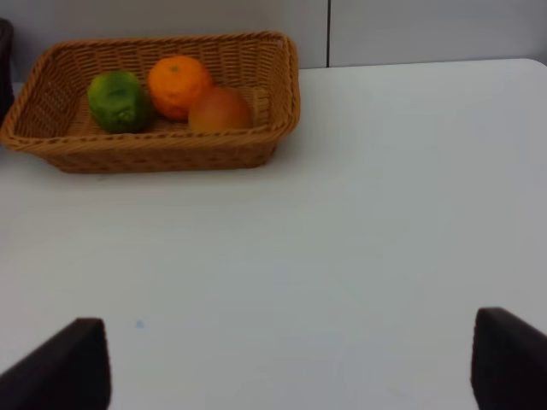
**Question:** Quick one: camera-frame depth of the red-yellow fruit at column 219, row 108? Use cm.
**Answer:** 51.9 cm

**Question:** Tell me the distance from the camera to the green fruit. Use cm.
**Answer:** 54.0 cm

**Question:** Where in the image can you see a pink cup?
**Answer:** not visible

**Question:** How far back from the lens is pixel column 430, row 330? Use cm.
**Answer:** 40.4 cm

